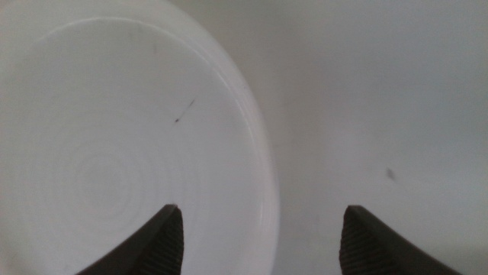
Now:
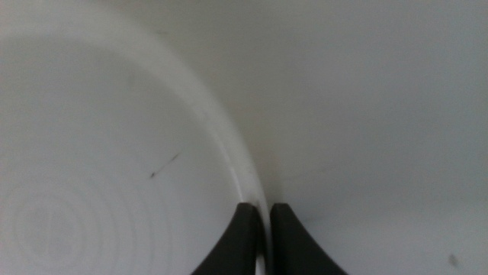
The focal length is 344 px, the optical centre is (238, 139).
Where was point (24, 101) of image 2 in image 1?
[70, 65]
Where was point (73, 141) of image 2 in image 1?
[106, 94]
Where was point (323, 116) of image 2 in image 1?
[290, 64]
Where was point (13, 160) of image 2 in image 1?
[61, 110]
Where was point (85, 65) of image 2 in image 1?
[115, 36]
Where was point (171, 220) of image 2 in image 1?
[177, 151]
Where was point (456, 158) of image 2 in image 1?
[391, 90]
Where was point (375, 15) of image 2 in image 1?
out of view
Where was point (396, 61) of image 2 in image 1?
[343, 18]
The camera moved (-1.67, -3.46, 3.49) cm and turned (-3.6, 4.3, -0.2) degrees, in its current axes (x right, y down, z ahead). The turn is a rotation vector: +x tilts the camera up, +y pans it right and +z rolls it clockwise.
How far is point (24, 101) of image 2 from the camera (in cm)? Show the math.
Match in image 1: (70, 65)
Lens distortion: small
Corrected for the turn = (70, 65) rotated by (3.6, -4.3, 0.2) degrees = (34, 38)
Parallax in y = 38 - 101 = -63 px
Pixels from centre = 38 - 139 = -101 px
Depth = (focal length × move down - pixels from centre × move ahead) / parallax = (344 × (-3.46) - (-101) × 3.49) / (-63) = (-1190.24 - (-352.49)) / (-63) = -837.75 / (-63) = 13.3 cm
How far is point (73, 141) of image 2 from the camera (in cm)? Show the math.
Match in image 1: (106, 94)
Lens distortion: small
Corrected for the turn = (106, 94) rotated by (3.6, -4.3, 0.2) degrees = (74, 69)
Parallax in y = 69 - 141 = -72 px
Pixels from centre = 69 - 139 = -70 px
Depth = (focal length × move down - pixels from centre × move ahead) / parallax = (344 × (-3.46) - (-70) × 3.49) / (-72) = (-1190.24 - (-244.3)) / (-72) = -945.94 / (-72) = 13.1 cm
